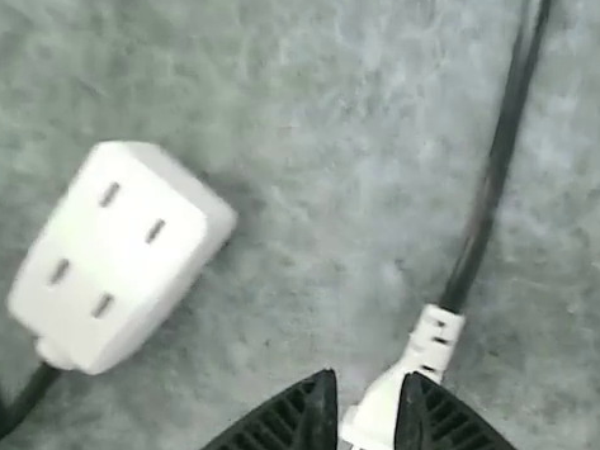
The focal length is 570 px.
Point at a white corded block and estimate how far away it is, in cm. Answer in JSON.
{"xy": [128, 238], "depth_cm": 12.4}
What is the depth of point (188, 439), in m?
0.154
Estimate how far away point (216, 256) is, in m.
0.146
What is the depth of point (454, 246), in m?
0.142
